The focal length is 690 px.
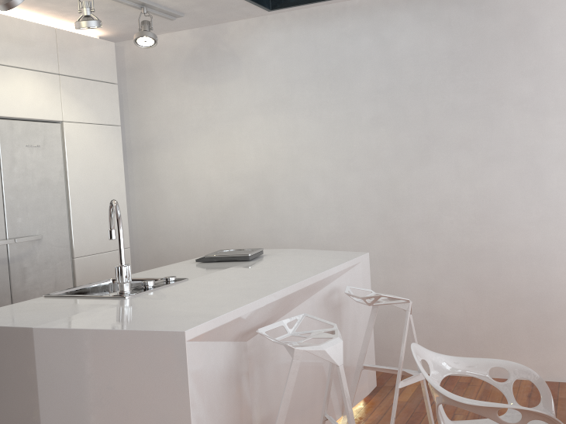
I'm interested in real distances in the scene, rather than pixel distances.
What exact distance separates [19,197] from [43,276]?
0.53 m

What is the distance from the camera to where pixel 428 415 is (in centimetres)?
363

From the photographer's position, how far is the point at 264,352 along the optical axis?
9.81 feet

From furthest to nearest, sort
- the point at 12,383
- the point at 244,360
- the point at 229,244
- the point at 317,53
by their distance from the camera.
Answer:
the point at 229,244 → the point at 317,53 → the point at 244,360 → the point at 12,383

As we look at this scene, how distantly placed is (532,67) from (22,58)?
10.2 ft

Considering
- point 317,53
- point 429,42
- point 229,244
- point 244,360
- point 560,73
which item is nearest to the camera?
point 244,360

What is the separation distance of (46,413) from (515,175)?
3.13 m

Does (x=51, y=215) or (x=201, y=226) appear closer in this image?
(x=51, y=215)

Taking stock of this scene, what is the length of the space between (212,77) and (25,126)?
1449mm

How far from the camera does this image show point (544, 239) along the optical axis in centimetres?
424

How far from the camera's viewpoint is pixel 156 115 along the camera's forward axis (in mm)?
5268

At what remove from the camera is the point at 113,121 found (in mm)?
5020

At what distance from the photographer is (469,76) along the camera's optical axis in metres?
4.35

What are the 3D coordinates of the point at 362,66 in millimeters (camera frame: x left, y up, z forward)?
(-528, 971, 4611)

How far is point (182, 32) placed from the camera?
5130 millimetres

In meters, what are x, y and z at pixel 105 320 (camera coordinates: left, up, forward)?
(0.62, -0.38, 2.36)

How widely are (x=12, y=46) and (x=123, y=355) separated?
2650 millimetres

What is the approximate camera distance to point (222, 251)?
4.05 m

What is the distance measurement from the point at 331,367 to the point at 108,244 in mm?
2533

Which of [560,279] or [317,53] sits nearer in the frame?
[560,279]

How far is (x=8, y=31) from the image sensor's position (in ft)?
13.4

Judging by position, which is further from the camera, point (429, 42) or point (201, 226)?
point (201, 226)

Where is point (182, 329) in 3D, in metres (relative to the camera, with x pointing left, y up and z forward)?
(0.33, -0.38, 2.23)
